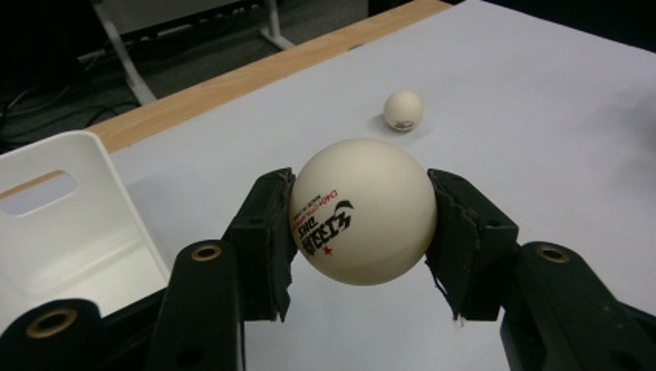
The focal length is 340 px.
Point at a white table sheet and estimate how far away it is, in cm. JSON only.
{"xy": [536, 90], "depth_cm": 39.9}
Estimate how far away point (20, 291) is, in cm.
23.2
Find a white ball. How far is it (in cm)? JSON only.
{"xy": [404, 104], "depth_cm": 32.9}
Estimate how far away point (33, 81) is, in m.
1.59
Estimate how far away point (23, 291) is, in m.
0.23
